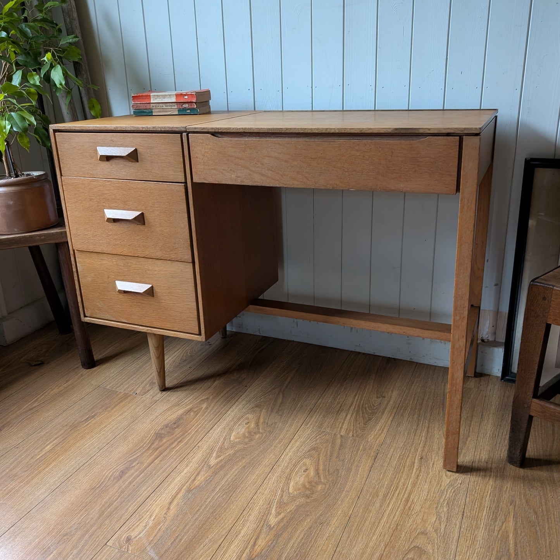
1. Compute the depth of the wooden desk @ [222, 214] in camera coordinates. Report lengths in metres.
2.083
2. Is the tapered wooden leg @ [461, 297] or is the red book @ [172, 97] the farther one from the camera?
red book
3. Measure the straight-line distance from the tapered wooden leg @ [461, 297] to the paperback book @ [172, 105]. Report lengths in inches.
35.3
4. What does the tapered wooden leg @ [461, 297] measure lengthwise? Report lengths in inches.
28.0
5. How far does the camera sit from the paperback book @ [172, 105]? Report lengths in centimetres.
214.8
